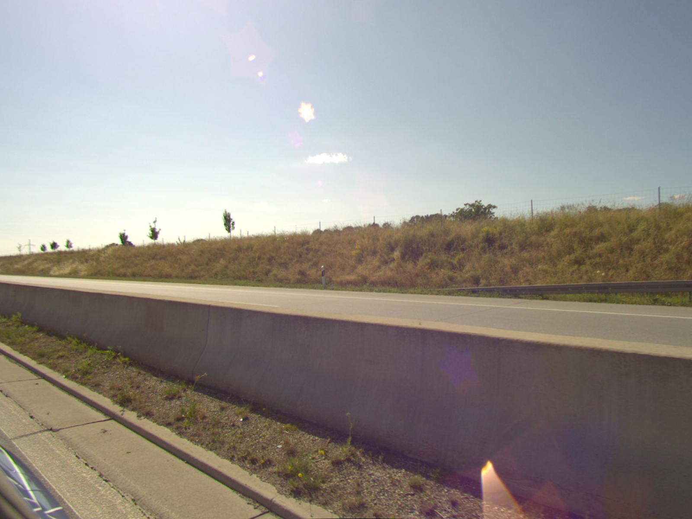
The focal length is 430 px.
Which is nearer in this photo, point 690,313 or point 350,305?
point 690,313

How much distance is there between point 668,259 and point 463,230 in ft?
33.0

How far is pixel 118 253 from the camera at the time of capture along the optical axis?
189 ft

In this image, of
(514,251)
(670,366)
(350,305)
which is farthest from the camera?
(514,251)

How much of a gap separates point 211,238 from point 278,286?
80.0 feet

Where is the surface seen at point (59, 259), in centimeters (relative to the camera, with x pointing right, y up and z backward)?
(-4648, -3, -7158)

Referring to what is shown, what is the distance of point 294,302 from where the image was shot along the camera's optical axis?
14062 mm

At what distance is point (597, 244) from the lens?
1836cm

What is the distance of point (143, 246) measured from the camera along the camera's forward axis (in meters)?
55.1

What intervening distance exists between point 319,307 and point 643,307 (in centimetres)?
859

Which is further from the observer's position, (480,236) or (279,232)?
(279,232)

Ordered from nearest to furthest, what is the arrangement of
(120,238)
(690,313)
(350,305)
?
(690,313), (350,305), (120,238)

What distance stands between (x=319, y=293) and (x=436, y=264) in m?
6.76

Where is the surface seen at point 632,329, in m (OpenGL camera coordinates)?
(5.04, -1.20, -7.43)

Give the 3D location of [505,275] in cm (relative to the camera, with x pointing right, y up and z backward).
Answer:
(706, -70, -1884)

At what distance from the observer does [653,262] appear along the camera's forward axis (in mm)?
15788

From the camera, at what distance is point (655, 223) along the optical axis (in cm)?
1745

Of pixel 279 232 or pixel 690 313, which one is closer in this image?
pixel 690 313

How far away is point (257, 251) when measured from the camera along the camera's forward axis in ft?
114

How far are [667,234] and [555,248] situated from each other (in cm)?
408

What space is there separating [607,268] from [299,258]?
63.9ft

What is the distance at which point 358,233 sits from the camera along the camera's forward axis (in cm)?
3005

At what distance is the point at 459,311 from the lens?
10.7m
